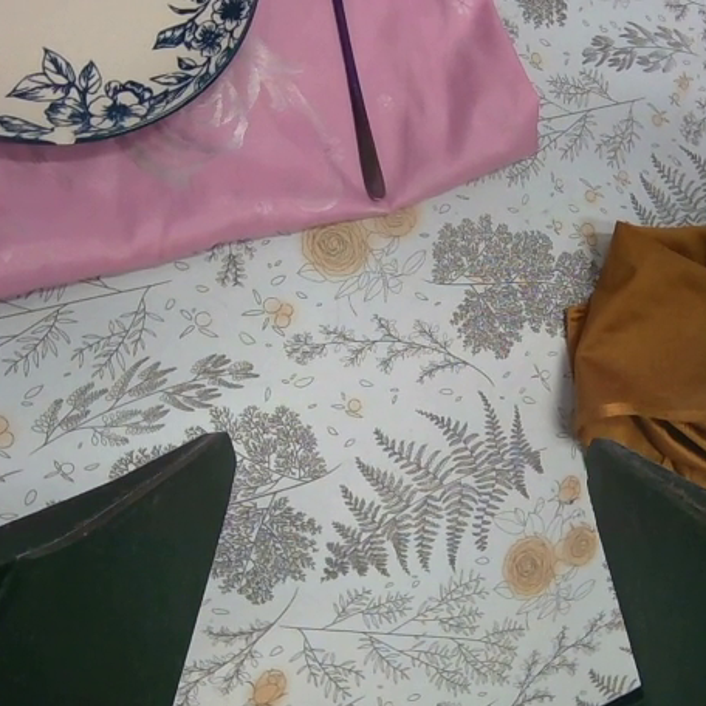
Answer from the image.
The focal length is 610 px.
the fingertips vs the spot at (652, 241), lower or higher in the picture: lower
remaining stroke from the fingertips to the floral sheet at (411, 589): 2.0 inches
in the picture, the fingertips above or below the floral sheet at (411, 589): above
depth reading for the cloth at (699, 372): 15.8 inches
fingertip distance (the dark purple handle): 9.5 inches
